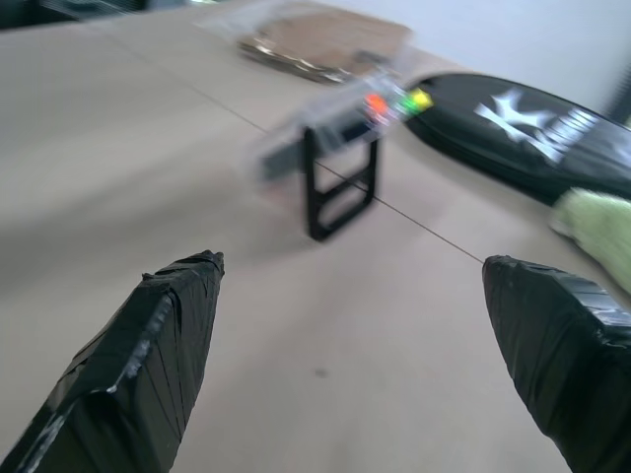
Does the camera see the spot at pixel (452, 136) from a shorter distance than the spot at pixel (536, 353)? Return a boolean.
false
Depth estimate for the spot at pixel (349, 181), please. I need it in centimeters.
27.7 cm
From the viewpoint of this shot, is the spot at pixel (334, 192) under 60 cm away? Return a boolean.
true
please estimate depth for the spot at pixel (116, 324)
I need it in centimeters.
6.2 cm
